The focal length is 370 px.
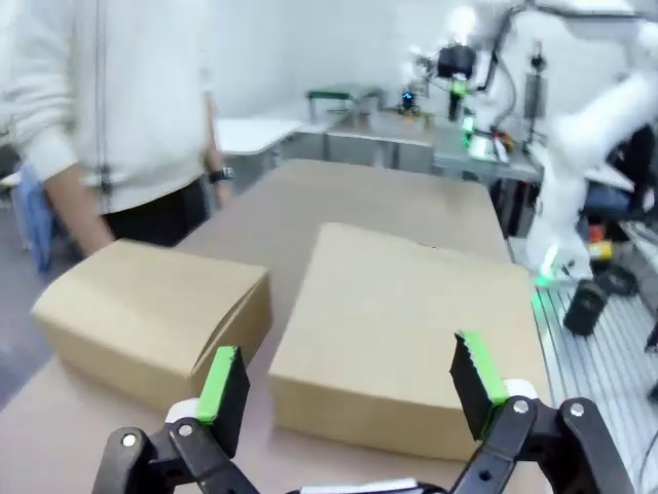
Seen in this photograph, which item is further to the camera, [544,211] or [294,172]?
[294,172]

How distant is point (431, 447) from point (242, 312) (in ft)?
0.747

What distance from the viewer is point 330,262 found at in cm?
42.6

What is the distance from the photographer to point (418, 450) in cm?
30.6

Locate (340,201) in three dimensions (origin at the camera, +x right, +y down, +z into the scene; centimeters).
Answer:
(2.7, -11.3, 81.7)

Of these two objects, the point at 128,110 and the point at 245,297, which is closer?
the point at 245,297

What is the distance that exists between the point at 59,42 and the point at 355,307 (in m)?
0.597

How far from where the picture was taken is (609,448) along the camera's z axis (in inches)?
2.52

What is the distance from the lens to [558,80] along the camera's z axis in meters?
2.537

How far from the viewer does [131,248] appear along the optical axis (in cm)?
44.0

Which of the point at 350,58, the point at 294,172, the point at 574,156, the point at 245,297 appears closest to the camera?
the point at 245,297

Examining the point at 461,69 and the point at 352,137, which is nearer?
the point at 461,69

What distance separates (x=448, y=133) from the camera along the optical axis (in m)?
2.211

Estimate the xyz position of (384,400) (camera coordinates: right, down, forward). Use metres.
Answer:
(0.044, 0.118, 0.278)

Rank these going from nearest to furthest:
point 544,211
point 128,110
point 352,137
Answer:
point 128,110 < point 544,211 < point 352,137

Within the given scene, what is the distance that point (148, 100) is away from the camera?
0.582m

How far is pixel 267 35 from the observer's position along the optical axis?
10.691ft

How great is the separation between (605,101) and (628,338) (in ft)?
1.733

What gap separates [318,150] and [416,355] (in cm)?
175.3

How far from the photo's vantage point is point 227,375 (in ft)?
0.369

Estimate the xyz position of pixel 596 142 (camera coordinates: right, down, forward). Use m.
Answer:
(0.561, -0.230, 0.614)

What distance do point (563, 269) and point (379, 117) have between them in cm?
154.1

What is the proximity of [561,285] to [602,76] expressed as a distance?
2.904m
